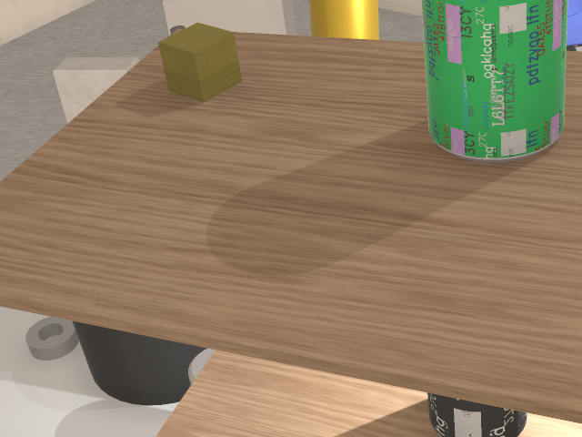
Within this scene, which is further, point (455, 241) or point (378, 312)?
point (455, 241)

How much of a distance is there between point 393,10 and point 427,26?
3748 mm

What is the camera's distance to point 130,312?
410mm

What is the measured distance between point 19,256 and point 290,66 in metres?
0.21

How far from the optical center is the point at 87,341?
3.558 feet

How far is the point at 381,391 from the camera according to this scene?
711 millimetres

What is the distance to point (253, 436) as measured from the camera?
69.0 centimetres

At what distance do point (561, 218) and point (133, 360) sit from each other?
0.72 metres

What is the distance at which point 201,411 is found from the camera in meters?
0.72

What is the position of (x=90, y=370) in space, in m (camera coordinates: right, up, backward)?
(-0.235, -0.178, -1.151)

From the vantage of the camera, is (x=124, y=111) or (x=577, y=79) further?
(x=124, y=111)

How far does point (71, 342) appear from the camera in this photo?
47.09 inches

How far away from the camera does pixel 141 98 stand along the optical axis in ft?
1.90

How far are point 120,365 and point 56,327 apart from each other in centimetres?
18.3

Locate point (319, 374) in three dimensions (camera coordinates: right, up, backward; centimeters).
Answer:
(2.1, -11.6, -73.3)

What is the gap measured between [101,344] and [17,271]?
63.6cm

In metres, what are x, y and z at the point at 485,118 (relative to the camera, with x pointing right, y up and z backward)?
(0.090, 0.046, -0.454)

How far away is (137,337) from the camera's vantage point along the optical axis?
1043 mm

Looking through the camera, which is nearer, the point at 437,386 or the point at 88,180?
the point at 437,386

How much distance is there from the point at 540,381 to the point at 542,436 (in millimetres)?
331

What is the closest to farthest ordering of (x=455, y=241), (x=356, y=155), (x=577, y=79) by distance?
(x=455, y=241)
(x=356, y=155)
(x=577, y=79)

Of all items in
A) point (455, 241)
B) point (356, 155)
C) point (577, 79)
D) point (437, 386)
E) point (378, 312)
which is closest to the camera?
point (437, 386)

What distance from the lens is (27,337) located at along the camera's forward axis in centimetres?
120.3
